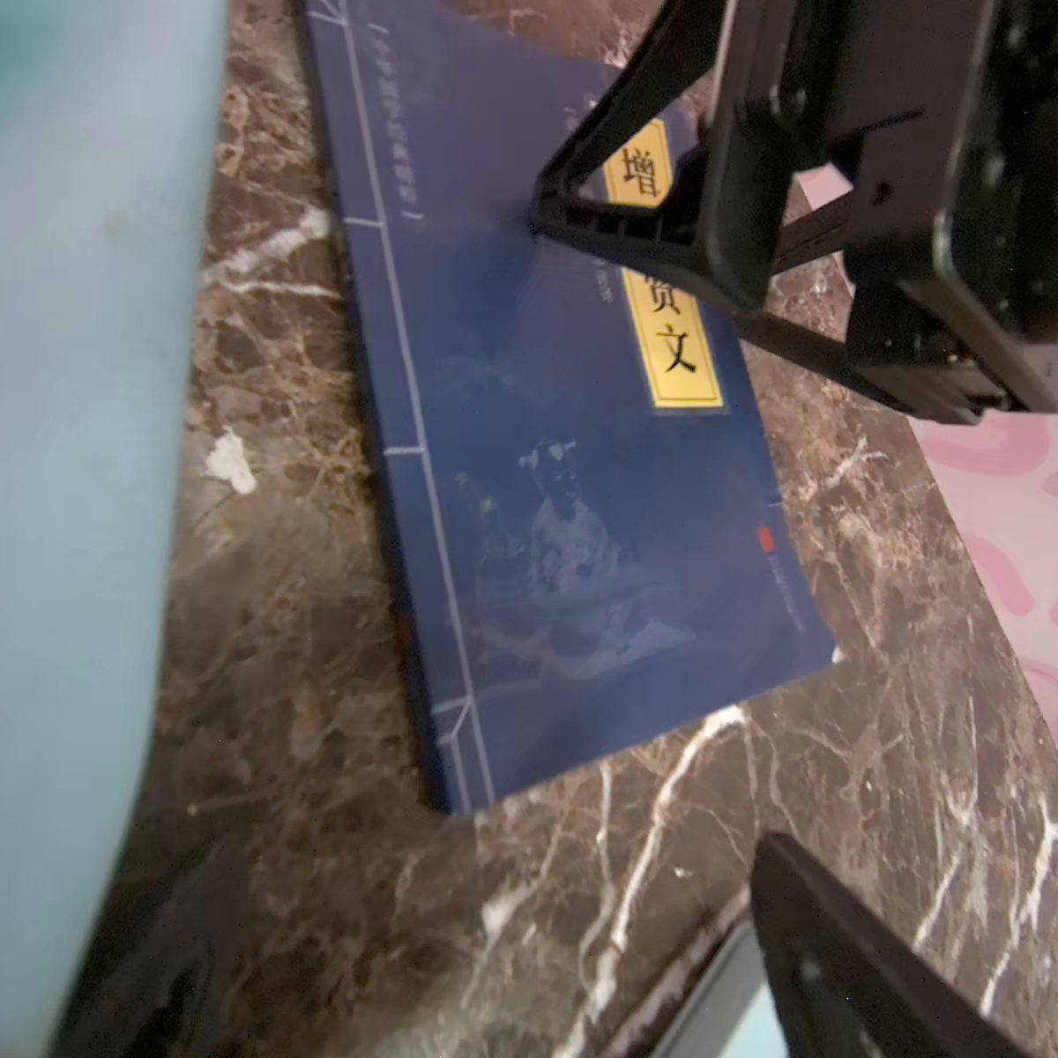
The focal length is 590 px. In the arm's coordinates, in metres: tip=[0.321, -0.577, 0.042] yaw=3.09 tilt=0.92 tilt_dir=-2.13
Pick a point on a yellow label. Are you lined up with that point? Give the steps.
Yellow label: pixel (676, 361)
Going straight down, the gripper lands at: (408, 842)
Error right in the picture ≈ 0.077 m
Error up in the picture ≈ 0.119 m
Picture right, in the arm's axes = (cos(yaw), sin(yaw)) = (cos(3.09), sin(3.09)) = (-0.999, 0.052)
Picture up, in the arm's axes = (-sin(yaw), cos(yaw)) = (-0.052, -0.999)
Move = error right × picture right + error up × picture up = 0.077 × (-0.999, 0.052) + 0.119 × (-0.052, -0.999) = (-0.083, -0.115) m
New position = tip + move = (0.321, -0.577) + (-0.083, -0.115) = (0.238, -0.692) m
Length of the move = √((-0.083)² + (-0.115)²) = 0.142 m
Lined up (within 0.02 m)? 0.142 ≥ 0.02, so no
